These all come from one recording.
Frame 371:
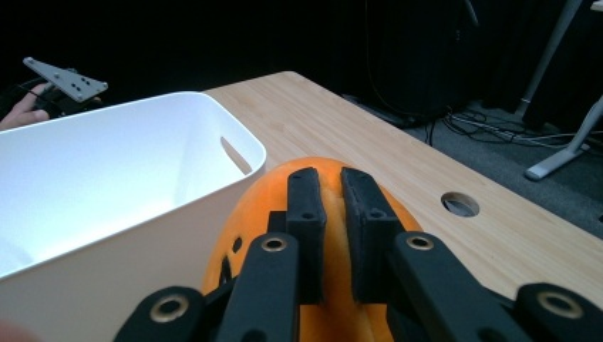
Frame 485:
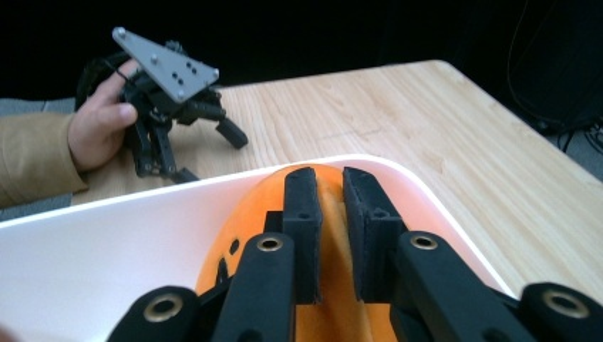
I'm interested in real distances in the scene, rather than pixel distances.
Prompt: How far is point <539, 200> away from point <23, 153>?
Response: I'd say 54.0 centimeters.

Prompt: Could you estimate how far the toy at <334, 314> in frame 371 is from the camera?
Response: It's 8.2 centimeters away.

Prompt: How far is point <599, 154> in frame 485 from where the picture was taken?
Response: Its depth is about 137.3 centimeters.

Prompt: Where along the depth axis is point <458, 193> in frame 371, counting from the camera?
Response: Estimated at 44.1 centimeters.

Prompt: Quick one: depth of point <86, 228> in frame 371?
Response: Roughly 35.6 centimeters.

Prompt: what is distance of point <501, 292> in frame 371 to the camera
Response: Roughly 32.0 centimeters.

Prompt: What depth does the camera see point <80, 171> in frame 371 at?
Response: I'd say 32.3 centimeters.

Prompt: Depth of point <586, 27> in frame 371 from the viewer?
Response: It's 149.7 centimeters away.

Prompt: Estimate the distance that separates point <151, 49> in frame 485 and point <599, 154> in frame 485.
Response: The distance is about 183.6 centimeters.

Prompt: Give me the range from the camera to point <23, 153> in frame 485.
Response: Roughly 28.5 centimeters from the viewpoint.

